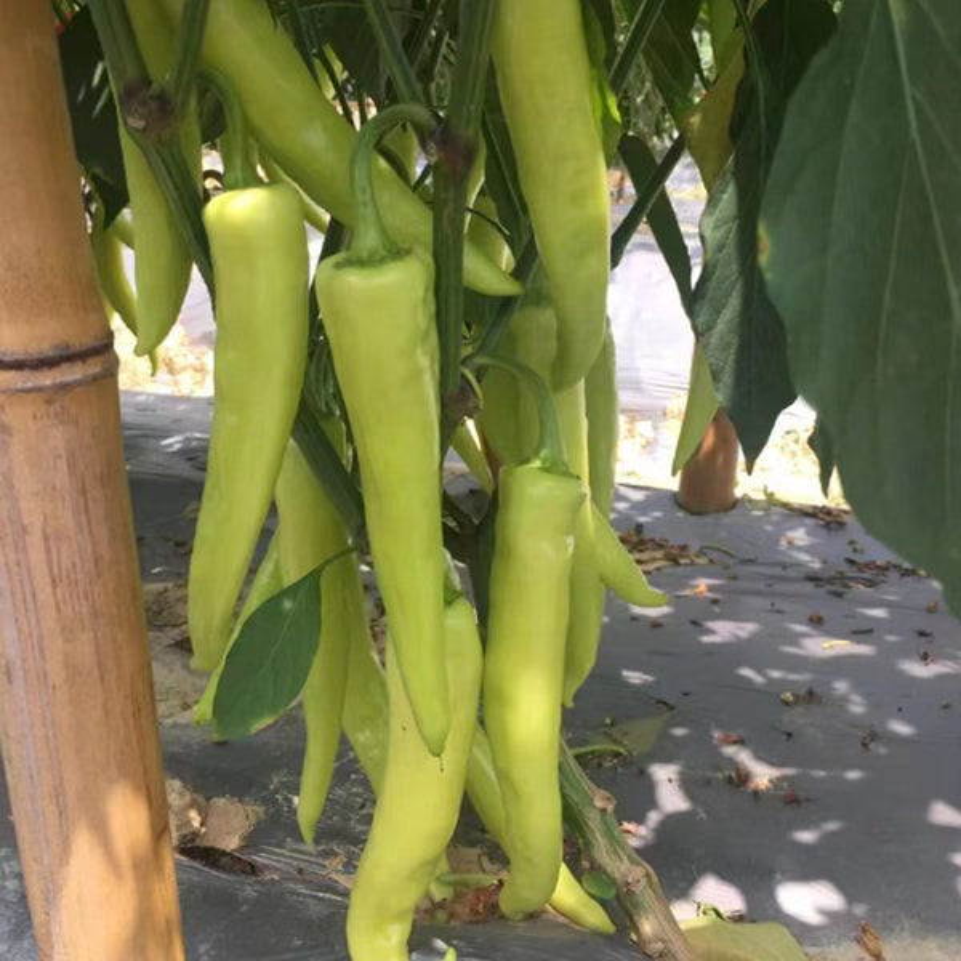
How far is the green pepper at <396, 431> from me, looking through this camera (meters)?
Answer:
0.532m.
What distance is the spot at pixel <50, 655> from the camera at (meters)?
Answer:
0.585m.
Checking: how far is the green leaf at <93, 111> from my camera right now (meters)?
Answer:
0.679m.
how far away is the green leaf at <93, 111> from the green pepper at <396, 431>
Answer in meters.
Answer:
0.226m.
What's the distance to the pepper stem at <362, 180> from the camera position (meters)?
Answer:
0.519m.
